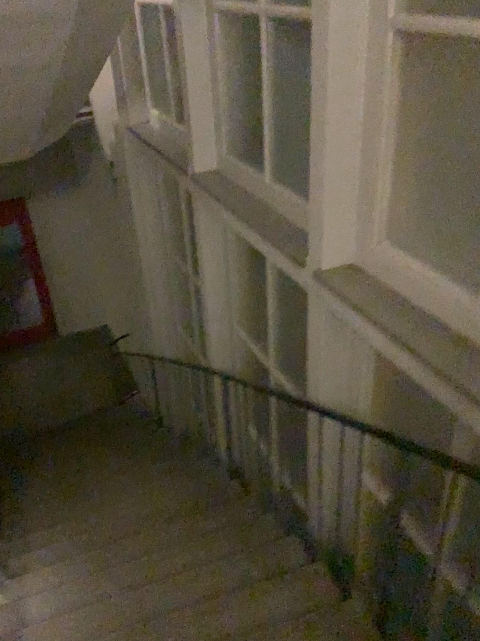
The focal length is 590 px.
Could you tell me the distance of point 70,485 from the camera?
4.80 m

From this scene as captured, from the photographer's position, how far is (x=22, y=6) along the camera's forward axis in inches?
109

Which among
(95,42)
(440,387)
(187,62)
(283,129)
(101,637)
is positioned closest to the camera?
(440,387)

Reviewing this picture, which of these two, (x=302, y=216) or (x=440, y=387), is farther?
(x=302, y=216)

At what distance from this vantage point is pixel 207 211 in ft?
13.6

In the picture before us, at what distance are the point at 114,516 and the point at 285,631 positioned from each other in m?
1.91

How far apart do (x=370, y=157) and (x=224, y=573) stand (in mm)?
2044

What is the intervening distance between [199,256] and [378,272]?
6.86 feet

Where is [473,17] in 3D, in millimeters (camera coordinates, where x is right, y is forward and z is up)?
(684, 1757, 887)

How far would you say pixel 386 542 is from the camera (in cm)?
222

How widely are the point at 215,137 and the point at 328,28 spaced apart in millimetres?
1739

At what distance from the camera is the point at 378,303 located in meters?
2.41

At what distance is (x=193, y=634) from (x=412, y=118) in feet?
7.11

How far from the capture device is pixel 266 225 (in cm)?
328

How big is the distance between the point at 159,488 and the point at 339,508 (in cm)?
156

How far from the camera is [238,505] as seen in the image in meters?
3.74

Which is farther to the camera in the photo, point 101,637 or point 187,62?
point 187,62

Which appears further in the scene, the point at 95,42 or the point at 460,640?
the point at 95,42

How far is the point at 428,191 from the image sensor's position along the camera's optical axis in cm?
216

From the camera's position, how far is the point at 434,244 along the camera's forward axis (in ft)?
7.24

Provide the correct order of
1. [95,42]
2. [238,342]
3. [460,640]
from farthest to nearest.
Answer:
[238,342] → [95,42] → [460,640]

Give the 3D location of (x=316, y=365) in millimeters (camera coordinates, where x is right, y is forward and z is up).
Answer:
(388, 3011, -227)

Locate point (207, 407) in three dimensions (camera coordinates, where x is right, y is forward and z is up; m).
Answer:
(-0.26, 4.76, -0.70)
